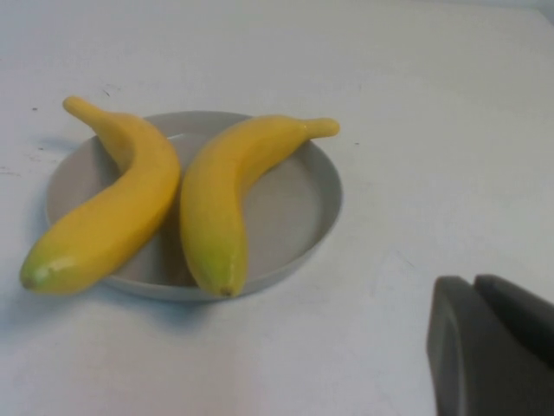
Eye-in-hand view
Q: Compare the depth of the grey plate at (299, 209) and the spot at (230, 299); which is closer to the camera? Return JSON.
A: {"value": "spot at (230, 299)"}
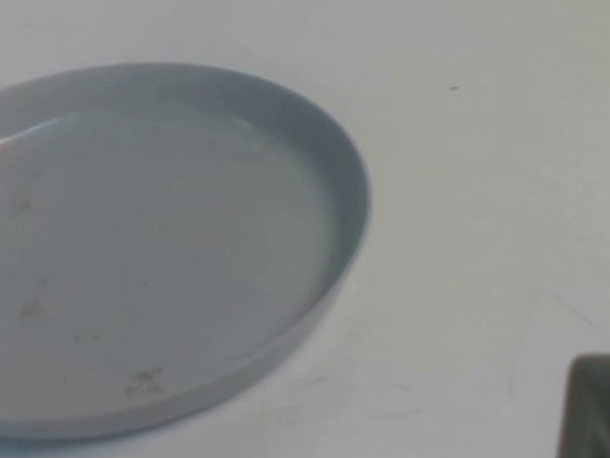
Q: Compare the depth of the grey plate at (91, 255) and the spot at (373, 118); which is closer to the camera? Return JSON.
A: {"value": "grey plate at (91, 255)"}
